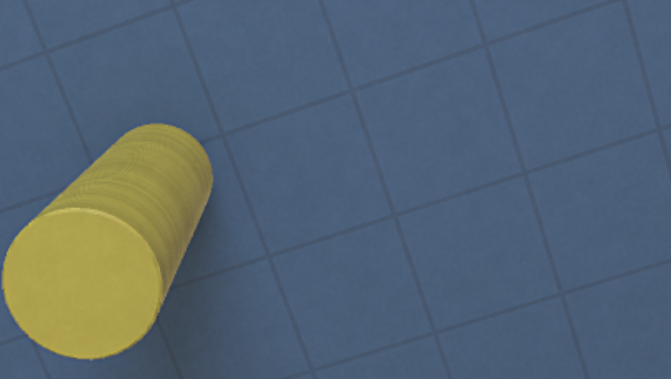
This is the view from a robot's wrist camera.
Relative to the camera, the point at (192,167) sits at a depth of 18.2 centimetres.
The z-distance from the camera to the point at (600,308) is 21.3 centimetres.
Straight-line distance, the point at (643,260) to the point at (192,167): 11.1 centimetres.
